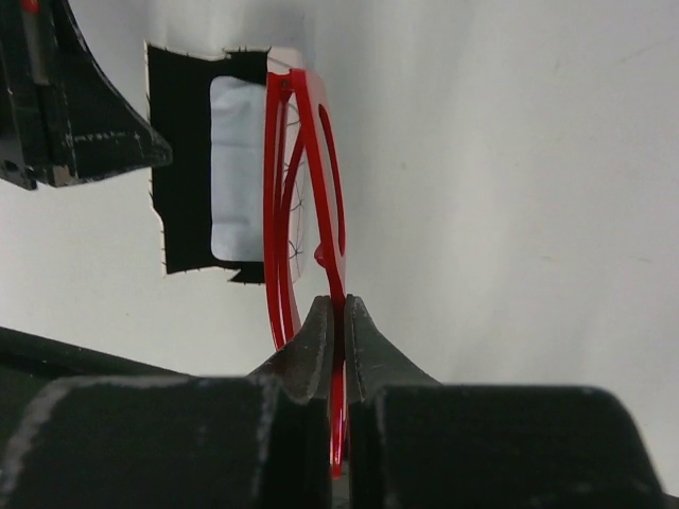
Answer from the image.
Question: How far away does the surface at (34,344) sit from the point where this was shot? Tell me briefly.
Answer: 394 mm or so.

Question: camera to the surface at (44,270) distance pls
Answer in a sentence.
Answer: I'd say 372 mm.

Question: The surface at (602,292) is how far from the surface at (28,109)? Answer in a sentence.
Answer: The distance is about 358 mm.

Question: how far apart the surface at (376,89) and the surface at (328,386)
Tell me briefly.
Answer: Straight line: 261 mm.

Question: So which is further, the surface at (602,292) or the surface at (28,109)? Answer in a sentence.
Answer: I think the surface at (602,292).

